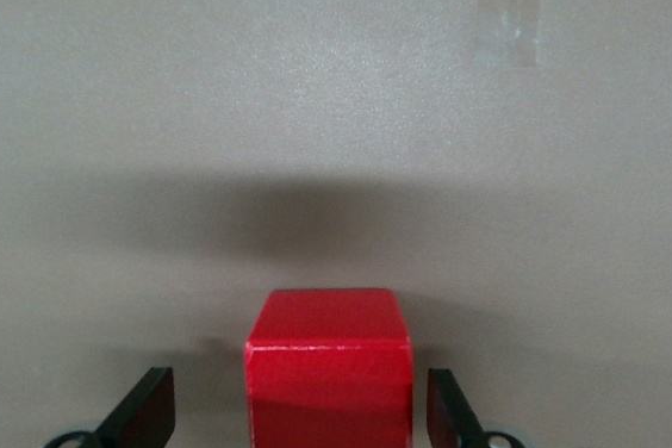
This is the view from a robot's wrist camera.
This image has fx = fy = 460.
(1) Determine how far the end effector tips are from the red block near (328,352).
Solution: 1.5 in.
